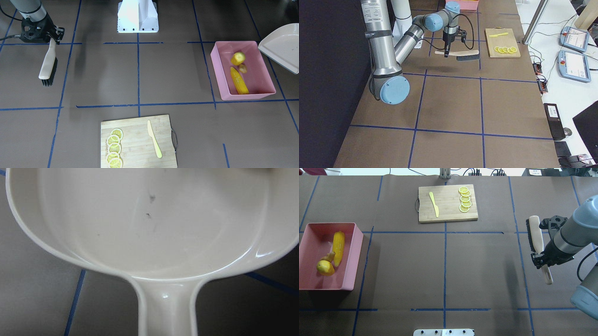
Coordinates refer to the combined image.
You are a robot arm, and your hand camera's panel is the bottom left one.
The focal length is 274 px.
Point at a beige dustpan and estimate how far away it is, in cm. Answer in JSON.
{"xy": [165, 219], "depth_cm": 24.0}
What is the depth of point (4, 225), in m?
0.605
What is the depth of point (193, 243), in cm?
23.1
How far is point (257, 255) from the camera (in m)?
0.211
